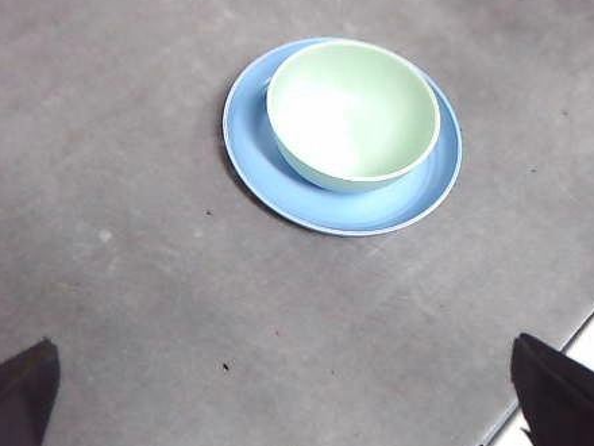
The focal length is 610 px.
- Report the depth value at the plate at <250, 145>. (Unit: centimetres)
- ~50.6 cm
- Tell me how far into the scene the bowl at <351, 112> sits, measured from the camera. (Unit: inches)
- ~21.5 in
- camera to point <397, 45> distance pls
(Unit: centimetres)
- ~59.8 cm
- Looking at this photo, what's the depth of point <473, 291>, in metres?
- ~0.479 m
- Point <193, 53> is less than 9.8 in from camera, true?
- nope
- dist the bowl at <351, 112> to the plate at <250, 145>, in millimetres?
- ~102 mm
